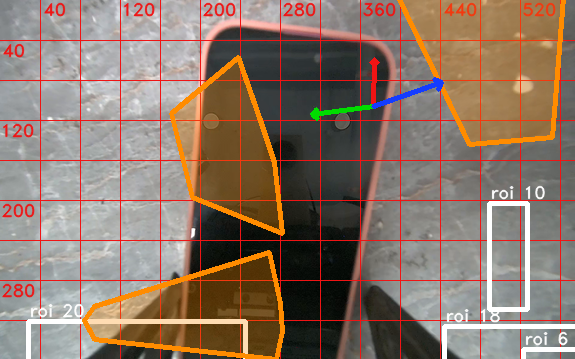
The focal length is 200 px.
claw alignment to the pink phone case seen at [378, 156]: Right: 5 centimetres / up: 6 centimetres.
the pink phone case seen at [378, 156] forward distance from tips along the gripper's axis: 2 centimetres.
